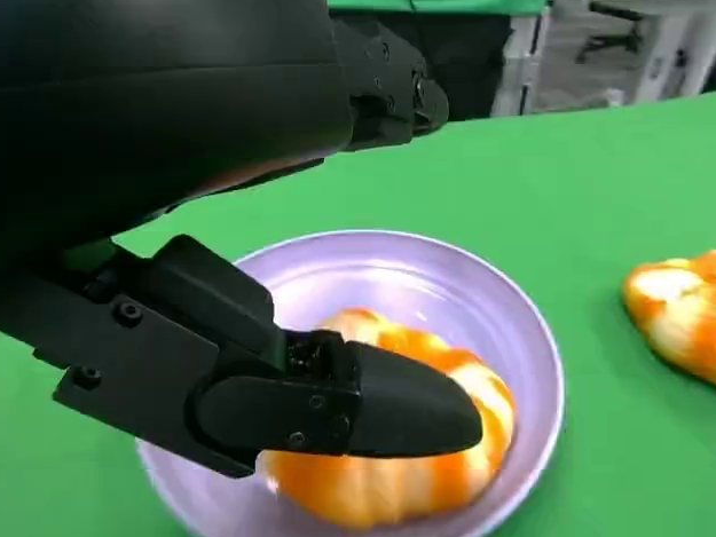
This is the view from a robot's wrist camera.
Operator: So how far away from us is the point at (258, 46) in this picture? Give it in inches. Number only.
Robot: 2.7
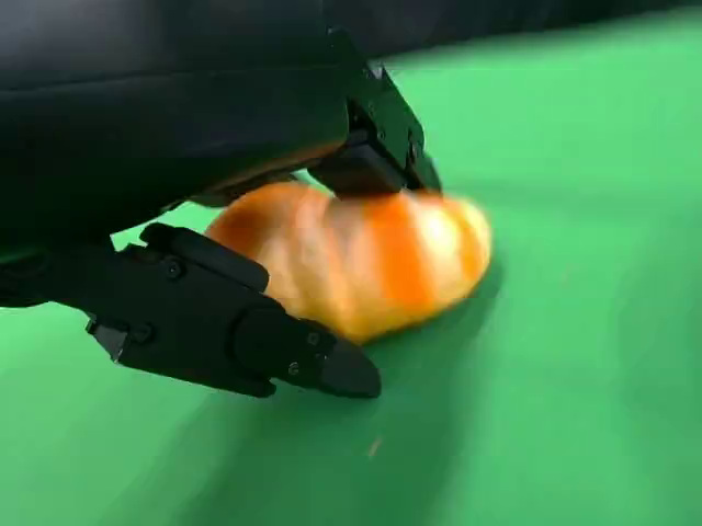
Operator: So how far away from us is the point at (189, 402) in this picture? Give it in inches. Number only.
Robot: 6.2
